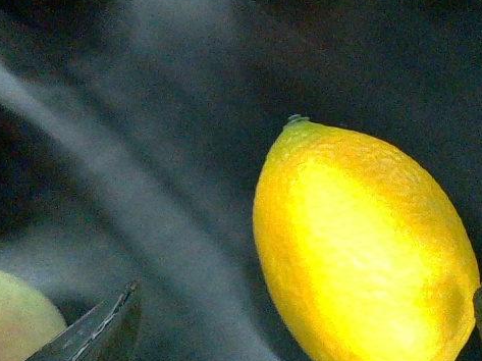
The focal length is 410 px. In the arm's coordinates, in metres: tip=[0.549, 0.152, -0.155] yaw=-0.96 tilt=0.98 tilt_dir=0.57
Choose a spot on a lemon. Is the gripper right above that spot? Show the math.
Lemon: at (364, 256)
Going straight down, the gripper lands at: (297, 306)
Gap right in the picture: about 0.016 m
Gap up in the picture: about 0.011 m
Picture right, in the arm's axes = (cos(yaw), sin(yaw)) = (cos(-0.96), sin(-0.96)) = (0.574, -0.819)
Picture up, in the arm's axes = (-sin(yaw), cos(yaw)) = (0.819, 0.574)
Move = gap right * picture right + gap up * picture up = 0.016 * (0.574, -0.819) + 0.011 * (0.819, 0.574) = (0.018, -0.007) m
New position = tip + move = (0.549, 0.152) + (0.018, -0.007) = (0.567, 0.145) m
Distance to move = sqrt(0.018^2 + (-0.007)^2) = 0.019 m
Lined up (within 0.02 m)? 0.019 < 0.02, so yes
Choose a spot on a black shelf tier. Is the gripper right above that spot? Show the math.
Black shelf tier: at (151, 160)
Going straight down, the gripper lands at: (297, 306)
Gap right in the picture: about -0.059 m
Gap up in the picture: about 0.074 m
Picture right, in the arm's axes = (cos(yaw), sin(yaw)) = (cos(-0.96), sin(-0.96)) = (0.574, -0.819)
Picture up, in the arm's axes = (-sin(yaw), cos(yaw)) = (0.819, 0.574)
Move = gap right * picture right + gap up * picture up = -0.059 * (0.574, -0.819) + 0.074 * (0.819, 0.574) = (0.027, 0.091) m
New position = tip + move = (0.549, 0.152) + (0.027, 0.091) = (0.576, 0.243) m
Distance to move = sqrt(0.027^2 + 0.091^2) = 0.095 m
Lined up (within 0.02 m)? 0.095 >= 0.02, so no
